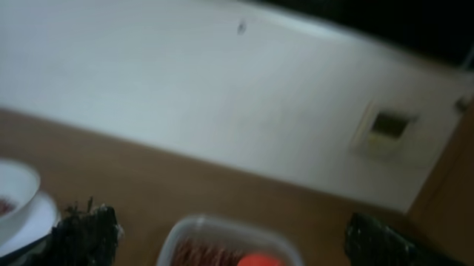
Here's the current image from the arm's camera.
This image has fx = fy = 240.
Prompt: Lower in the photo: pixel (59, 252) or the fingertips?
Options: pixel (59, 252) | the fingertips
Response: pixel (59, 252)

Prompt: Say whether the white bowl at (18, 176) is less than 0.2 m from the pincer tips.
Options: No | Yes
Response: No

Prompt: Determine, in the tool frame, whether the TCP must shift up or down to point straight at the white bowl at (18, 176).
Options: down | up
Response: down

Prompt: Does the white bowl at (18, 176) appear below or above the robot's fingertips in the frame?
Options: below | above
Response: above

